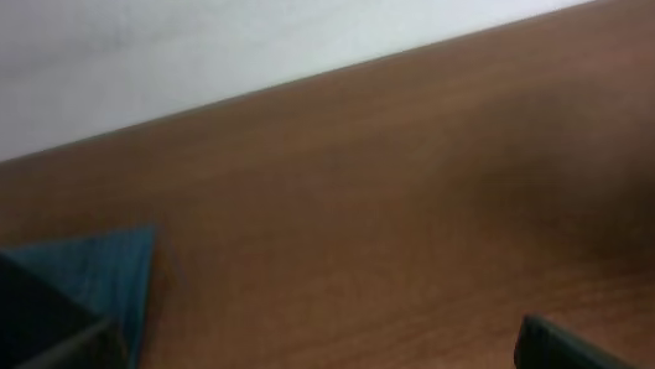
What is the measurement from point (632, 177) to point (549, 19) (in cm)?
29.8

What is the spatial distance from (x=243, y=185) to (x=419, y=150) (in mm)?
211

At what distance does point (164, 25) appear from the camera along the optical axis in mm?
506

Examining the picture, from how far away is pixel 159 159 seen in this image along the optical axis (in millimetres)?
537

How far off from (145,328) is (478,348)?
30.6 centimetres

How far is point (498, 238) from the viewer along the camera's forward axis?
1.256ft

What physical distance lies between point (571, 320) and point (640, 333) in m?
0.05

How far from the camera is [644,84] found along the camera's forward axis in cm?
47.6

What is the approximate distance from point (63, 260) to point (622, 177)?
1.855 ft

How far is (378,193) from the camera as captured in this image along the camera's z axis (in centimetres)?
44.0

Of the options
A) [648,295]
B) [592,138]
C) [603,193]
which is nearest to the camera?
[648,295]

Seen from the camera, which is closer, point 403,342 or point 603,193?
point 403,342

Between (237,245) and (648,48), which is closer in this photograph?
(237,245)

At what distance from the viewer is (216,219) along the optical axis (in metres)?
0.45

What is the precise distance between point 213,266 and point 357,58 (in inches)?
14.32

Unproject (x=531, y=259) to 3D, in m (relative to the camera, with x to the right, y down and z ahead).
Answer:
(0.186, 0.069, 0.365)

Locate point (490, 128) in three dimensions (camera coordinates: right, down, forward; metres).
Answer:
(0.191, -0.066, 0.473)

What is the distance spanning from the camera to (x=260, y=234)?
1.415 ft

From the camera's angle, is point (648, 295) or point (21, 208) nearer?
point (648, 295)

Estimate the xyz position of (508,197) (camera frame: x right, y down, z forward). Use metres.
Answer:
(0.184, 0.013, 0.410)

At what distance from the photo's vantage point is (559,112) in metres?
0.47

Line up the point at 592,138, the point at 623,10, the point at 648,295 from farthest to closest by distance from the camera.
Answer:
the point at 623,10 > the point at 592,138 > the point at 648,295

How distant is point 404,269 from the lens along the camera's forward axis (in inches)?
14.92
